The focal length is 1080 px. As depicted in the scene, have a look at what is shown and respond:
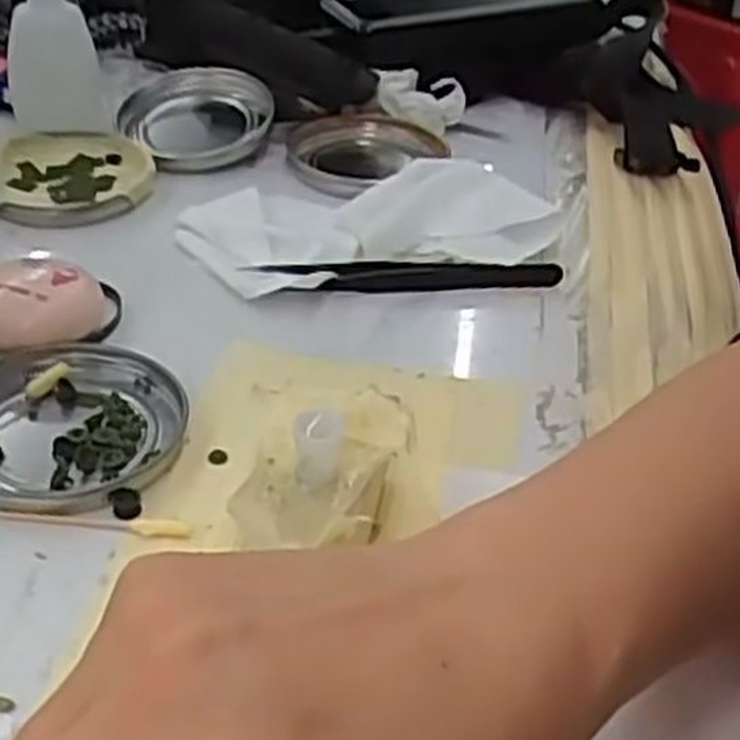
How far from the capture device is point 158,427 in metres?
0.363

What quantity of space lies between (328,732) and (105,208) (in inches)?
14.12

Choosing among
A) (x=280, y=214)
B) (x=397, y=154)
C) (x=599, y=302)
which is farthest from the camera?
(x=397, y=154)

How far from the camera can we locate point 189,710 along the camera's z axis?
0.152m

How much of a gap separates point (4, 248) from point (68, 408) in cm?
11.8

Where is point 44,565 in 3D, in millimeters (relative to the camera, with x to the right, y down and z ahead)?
(-94, 56, 306)

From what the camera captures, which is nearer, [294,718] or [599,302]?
[294,718]

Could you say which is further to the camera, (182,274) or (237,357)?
(182,274)

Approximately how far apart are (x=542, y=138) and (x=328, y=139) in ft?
0.381

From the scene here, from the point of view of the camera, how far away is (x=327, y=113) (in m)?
0.569

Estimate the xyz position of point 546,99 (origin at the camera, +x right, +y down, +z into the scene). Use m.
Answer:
(0.100, -0.153, 0.621)

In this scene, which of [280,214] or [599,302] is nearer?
[599,302]

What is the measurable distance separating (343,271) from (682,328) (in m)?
0.135

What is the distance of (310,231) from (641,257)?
142mm

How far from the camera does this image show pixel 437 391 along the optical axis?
0.386 m

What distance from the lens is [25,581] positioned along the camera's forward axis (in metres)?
0.301

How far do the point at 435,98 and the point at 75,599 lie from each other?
366 millimetres

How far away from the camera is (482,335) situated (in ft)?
1.384

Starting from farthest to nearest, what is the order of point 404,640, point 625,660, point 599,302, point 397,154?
point 397,154, point 599,302, point 625,660, point 404,640

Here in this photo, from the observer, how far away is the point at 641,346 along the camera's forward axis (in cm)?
41.7

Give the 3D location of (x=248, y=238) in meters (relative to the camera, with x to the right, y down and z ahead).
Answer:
(-0.052, -0.056, 0.460)

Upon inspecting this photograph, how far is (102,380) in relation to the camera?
1.248 feet

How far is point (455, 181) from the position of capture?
1.598 feet
